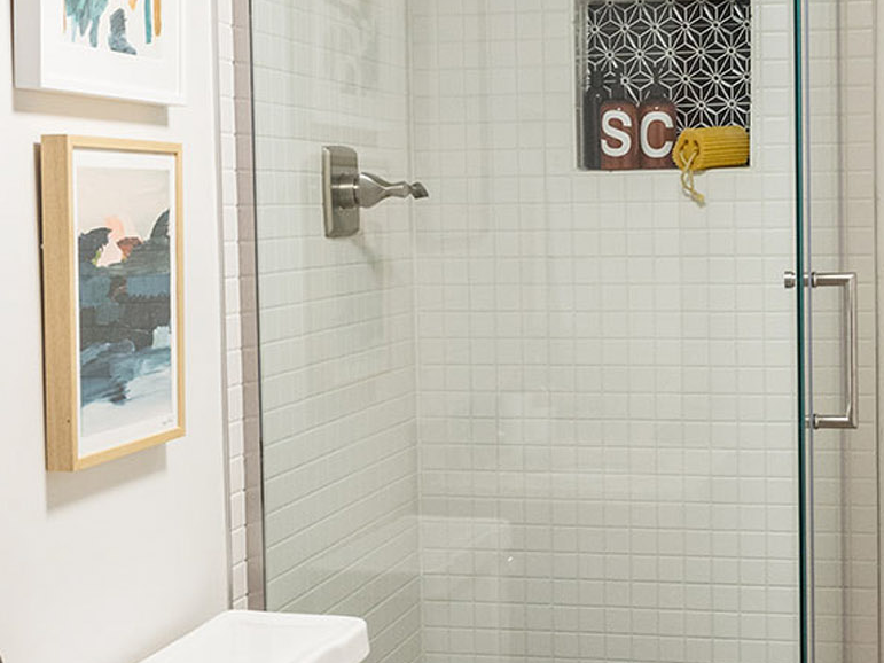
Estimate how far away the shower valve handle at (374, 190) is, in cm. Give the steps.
Endpoints: (321, 192), (428, 192)
Real size: about 16.5 cm
Size in pixels = 428 - 321 = 107 px
Focal length: about 1660 px
Depth = focal length * real size / size in pixels = 1660 * 16.5 / 107 = 256.0 cm
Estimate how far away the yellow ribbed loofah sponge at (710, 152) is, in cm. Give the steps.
Endpoints: (671, 152), (750, 148)
Real size: about 11.4 cm
Size in pixels = sqrt((750 - 671)^2 + (152 - 148)^2) = 79 px
Depth = focal length * real size / size in pixels = 1660 * 11.4 / 79 = 239.5 cm
